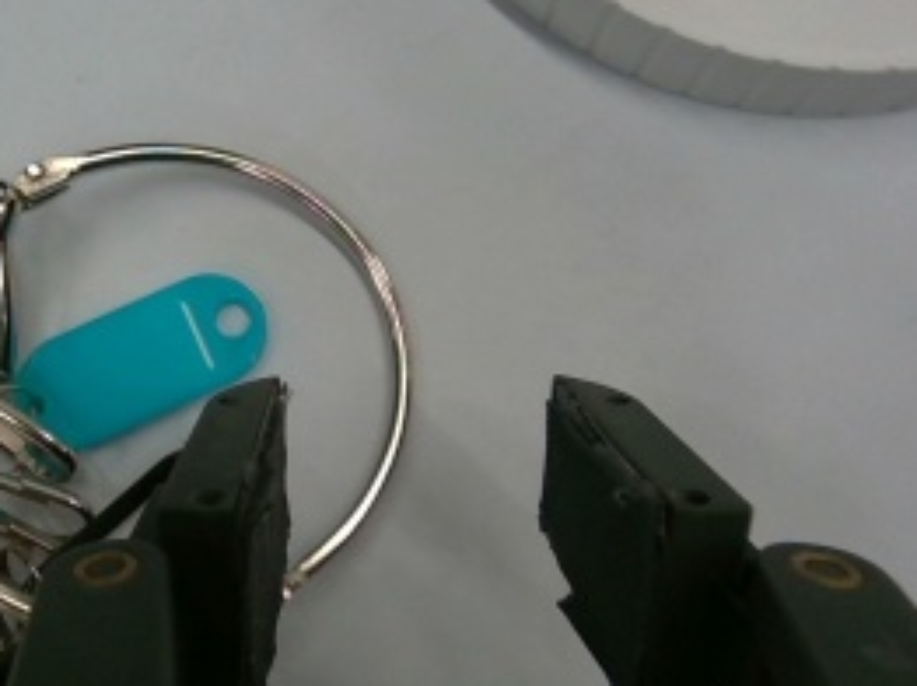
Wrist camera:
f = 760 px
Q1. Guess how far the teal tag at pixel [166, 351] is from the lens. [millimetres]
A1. Estimated at 140 millimetres.

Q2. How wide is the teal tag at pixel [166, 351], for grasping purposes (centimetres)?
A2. Something like 2 centimetres.

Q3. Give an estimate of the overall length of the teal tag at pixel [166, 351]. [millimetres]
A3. Looks like 44 millimetres.

